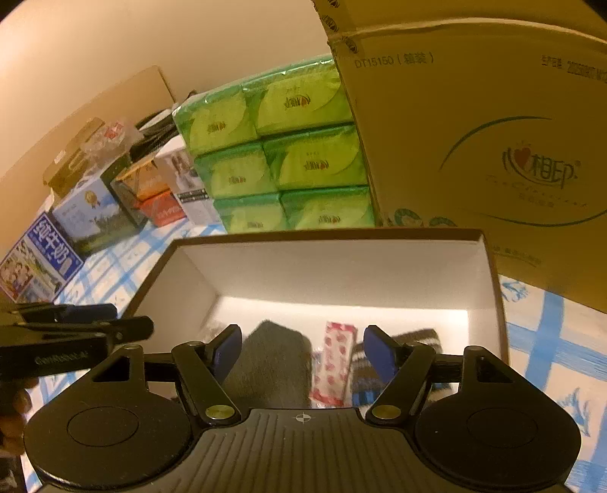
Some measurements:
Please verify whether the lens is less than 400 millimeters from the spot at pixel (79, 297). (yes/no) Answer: No
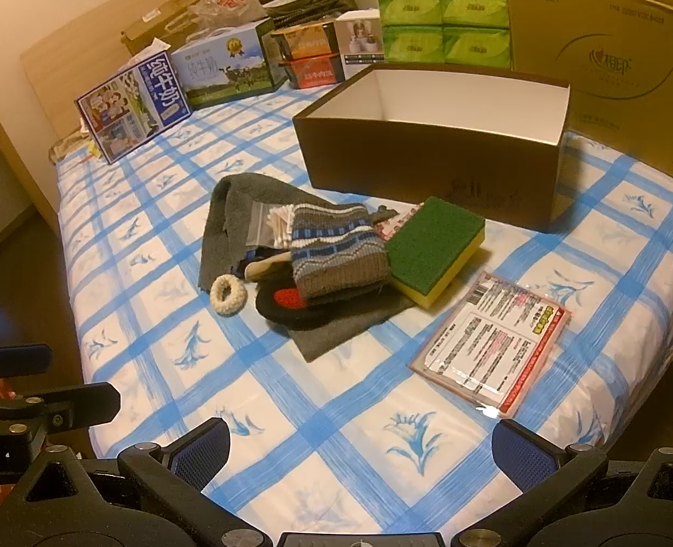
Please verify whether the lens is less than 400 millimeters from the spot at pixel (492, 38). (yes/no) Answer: No
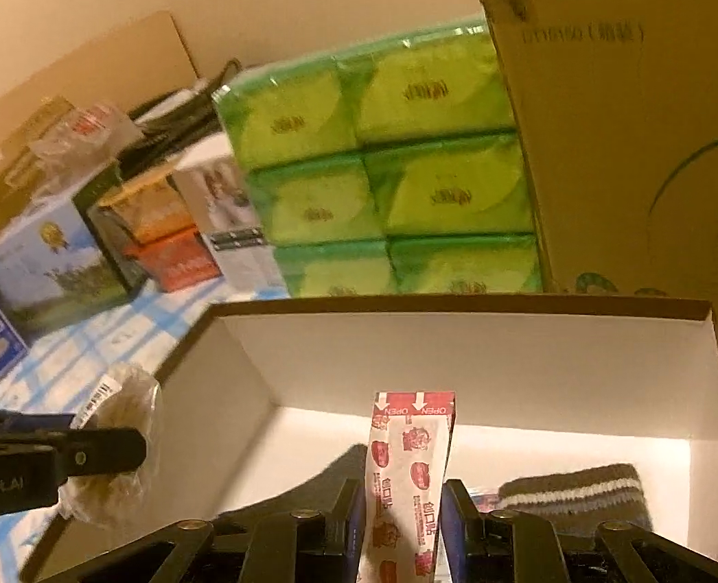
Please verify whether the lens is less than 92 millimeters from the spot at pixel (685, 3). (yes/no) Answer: No
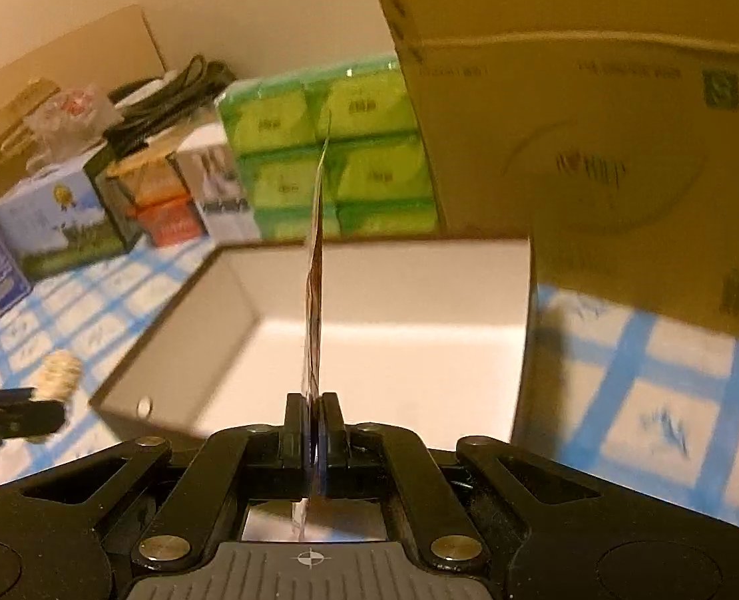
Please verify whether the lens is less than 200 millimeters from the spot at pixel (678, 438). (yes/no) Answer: No
